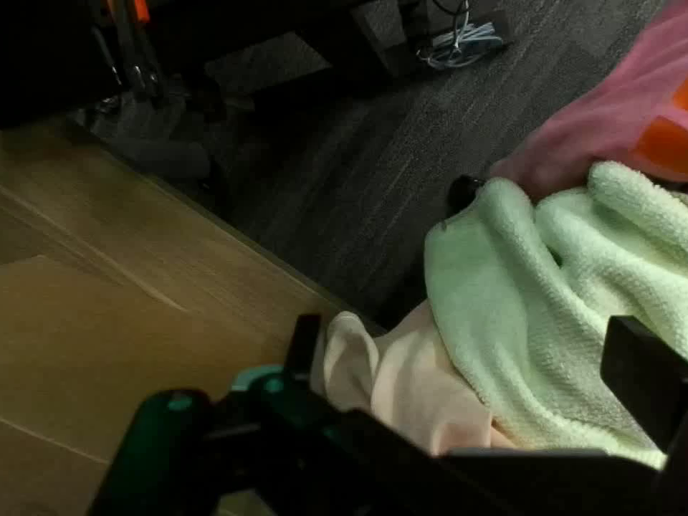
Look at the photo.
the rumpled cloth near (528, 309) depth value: 0.23 meters
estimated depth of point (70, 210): 0.62 meters
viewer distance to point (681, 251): 0.18 meters
